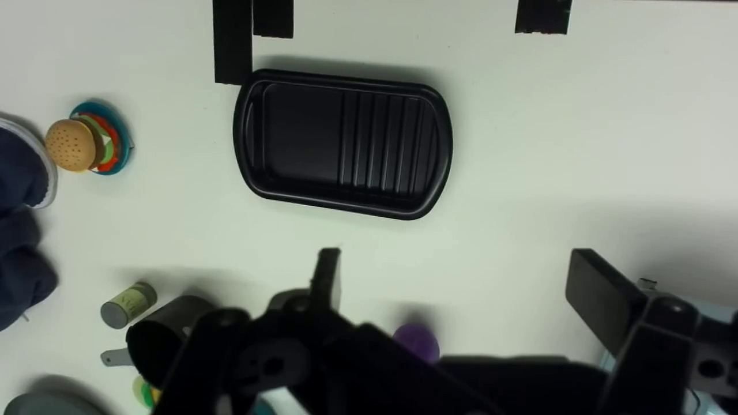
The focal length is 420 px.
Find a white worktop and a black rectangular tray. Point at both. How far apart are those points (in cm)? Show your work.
White worktop: pixel (489, 242), depth ≈ 50.2 cm
Black rectangular tray: pixel (302, 135), depth ≈ 50.6 cm
Difference across the image ≈ 25.7 cm
Depth difference = 50.6 - 50.2 = 0.4 cm
Total distance = √(difference across the image² + depth difference²) = √(25.7² + 0.4²) = 25.7 cm
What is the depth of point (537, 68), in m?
0.432
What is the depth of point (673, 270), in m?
0.466
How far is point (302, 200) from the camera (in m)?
0.516
